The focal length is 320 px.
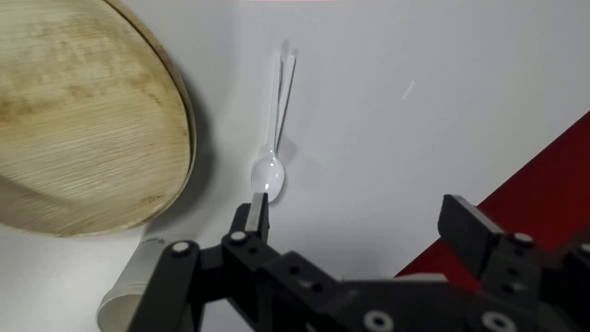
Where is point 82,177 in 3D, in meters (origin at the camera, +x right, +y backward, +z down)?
(-0.213, -0.324, 0.012)

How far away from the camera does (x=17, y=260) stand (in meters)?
0.381

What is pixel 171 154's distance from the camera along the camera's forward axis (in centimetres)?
31.2

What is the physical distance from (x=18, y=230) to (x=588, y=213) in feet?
2.384

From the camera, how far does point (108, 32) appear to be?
259 mm

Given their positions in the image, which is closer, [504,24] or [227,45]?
[227,45]

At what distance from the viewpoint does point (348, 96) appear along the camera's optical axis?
14.05 inches

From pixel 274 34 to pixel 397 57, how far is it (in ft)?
0.448

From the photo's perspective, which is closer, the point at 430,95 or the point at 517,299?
the point at 517,299

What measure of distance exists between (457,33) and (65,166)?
434 mm

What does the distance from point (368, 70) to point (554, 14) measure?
0.221 m

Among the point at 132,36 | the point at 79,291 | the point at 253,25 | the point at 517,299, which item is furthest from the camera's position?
the point at 79,291

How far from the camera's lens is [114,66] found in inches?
10.89

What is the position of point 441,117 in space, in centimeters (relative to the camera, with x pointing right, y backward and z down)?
(18.7, -38.9, -5.9)

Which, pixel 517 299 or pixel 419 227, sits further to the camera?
pixel 419 227

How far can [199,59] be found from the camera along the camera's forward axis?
12.34 inches

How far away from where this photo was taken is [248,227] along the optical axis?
0.122 meters

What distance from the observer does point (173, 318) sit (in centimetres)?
7.6

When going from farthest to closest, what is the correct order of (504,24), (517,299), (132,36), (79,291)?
1. (79,291)
2. (504,24)
3. (132,36)
4. (517,299)

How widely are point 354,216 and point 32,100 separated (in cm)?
37.8

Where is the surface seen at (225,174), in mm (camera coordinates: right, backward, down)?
(-77, -375, 11)

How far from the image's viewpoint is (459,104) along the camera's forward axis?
15.17 inches

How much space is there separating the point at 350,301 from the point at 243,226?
0.192 feet
